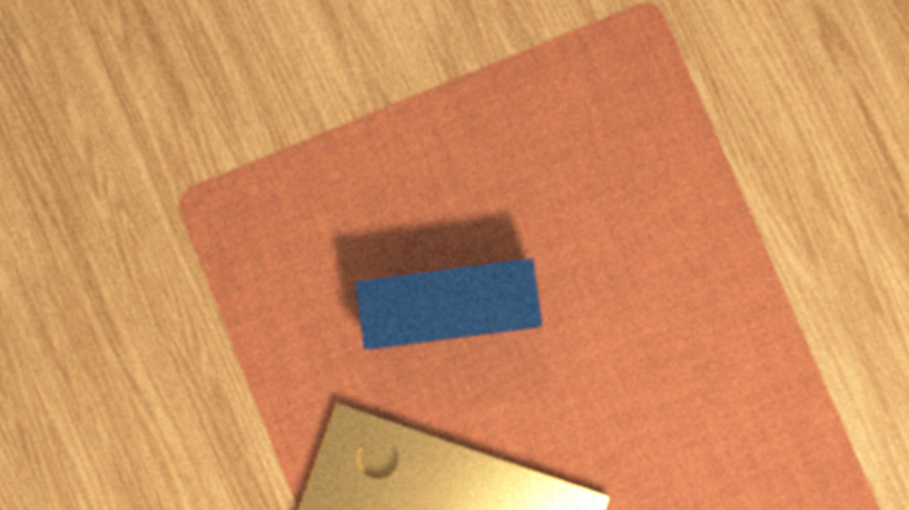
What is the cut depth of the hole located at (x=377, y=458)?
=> 1.2 cm
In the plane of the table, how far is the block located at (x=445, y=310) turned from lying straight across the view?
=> 7°
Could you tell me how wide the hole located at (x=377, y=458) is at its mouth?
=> 2.4 cm
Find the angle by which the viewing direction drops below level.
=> 84°
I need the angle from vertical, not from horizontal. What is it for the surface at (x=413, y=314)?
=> 90°
